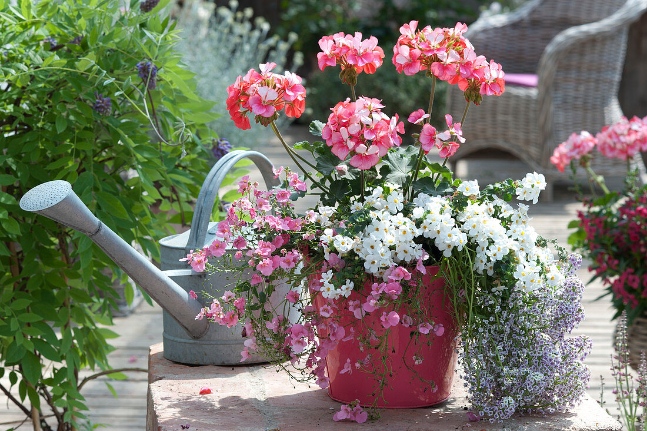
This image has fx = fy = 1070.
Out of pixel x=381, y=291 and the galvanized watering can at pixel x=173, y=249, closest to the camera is pixel x=381, y=291.
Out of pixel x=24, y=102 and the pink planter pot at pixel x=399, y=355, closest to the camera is the pink planter pot at pixel x=399, y=355.
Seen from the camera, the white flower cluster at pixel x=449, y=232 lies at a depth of 4.6 ft.
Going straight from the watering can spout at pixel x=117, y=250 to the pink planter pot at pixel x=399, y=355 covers 1.4 ft.
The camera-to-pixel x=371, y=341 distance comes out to 4.8 ft.
